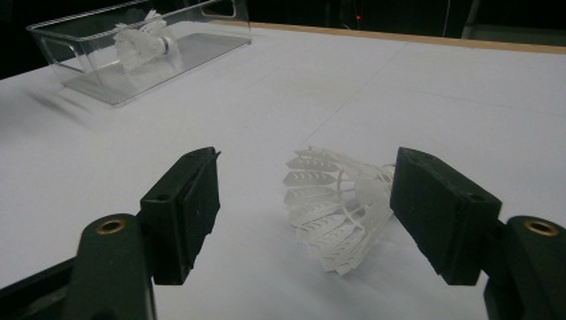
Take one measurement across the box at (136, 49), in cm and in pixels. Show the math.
Real size ≈ 27.2 cm
Endpoints: (53, 69), (248, 23)
Size in the image = sqrt((248 - 53)^2 + (69 - 23)^2) = 200 px
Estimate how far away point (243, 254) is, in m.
0.165
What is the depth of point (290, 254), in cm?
16.2
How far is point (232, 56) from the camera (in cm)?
42.9
